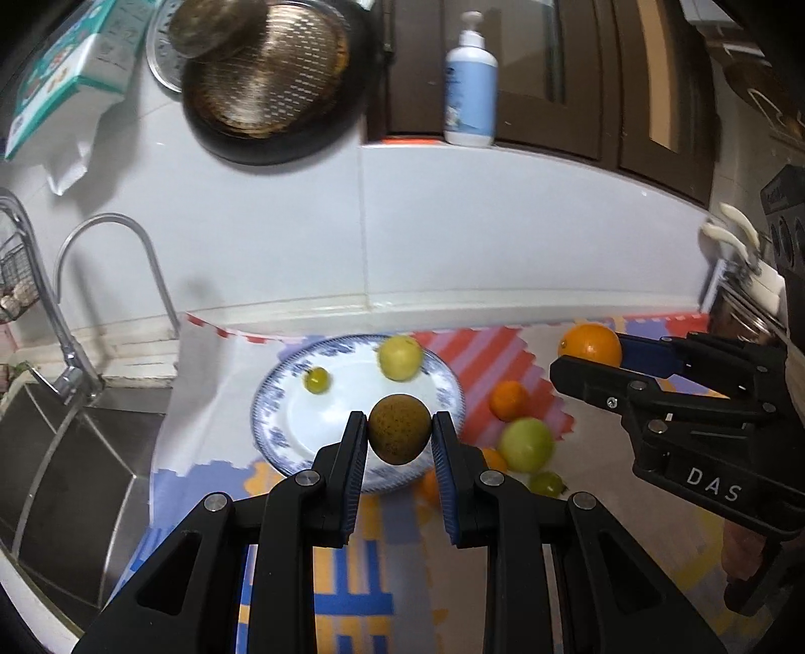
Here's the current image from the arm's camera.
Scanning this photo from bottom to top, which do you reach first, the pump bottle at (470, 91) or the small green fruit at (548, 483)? the small green fruit
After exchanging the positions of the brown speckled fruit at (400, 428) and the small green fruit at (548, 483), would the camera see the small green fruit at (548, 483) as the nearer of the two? yes
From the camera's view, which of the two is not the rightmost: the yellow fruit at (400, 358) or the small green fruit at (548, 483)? the yellow fruit
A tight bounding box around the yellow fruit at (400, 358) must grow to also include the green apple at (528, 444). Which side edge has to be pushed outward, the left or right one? right
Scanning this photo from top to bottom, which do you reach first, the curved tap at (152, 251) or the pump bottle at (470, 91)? the pump bottle
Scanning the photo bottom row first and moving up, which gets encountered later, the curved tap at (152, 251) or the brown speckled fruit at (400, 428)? the curved tap
